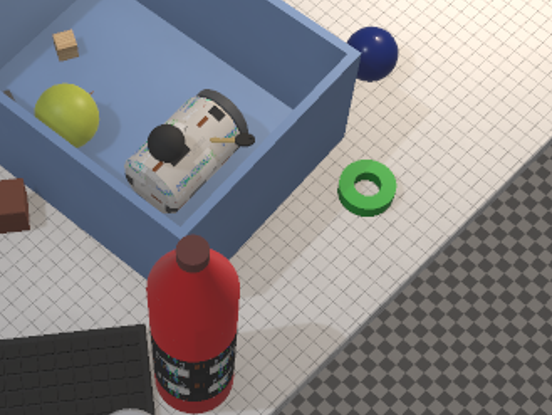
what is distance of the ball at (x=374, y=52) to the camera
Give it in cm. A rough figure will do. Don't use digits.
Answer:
one hundred forty-six centimetres
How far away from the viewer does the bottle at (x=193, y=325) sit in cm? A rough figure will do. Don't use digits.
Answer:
one hundred nine centimetres
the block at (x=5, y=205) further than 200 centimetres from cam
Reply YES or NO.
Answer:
NO
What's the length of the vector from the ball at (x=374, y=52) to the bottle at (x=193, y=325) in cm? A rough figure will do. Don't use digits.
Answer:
fifty-one centimetres
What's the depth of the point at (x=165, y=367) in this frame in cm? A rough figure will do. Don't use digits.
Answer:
one hundred twenty centimetres
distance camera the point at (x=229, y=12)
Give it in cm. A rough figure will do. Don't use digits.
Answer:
one hundred forty-three centimetres
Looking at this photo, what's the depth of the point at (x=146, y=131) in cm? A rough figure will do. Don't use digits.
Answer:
one hundred forty-six centimetres
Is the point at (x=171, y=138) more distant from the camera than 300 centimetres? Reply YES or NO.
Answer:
NO
